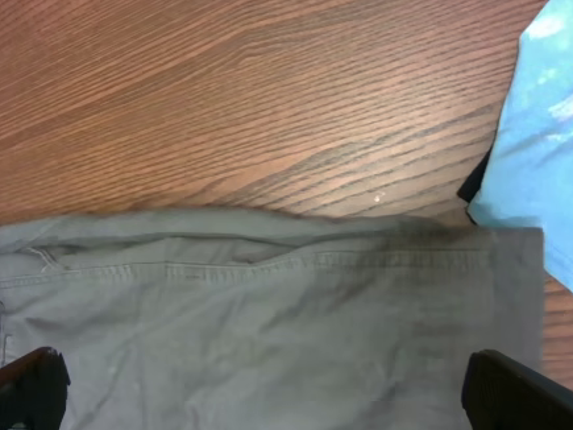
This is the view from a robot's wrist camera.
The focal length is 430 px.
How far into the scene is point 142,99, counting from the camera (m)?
Approximately 0.343 m.
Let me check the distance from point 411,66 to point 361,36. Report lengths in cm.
That's roughly 4.0 cm.
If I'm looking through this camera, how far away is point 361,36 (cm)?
About 29.4 cm from the camera.
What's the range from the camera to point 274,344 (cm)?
Around 32.1 cm.
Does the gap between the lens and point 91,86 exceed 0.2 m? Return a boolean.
True
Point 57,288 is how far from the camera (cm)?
Somewhere near 37.6 cm.
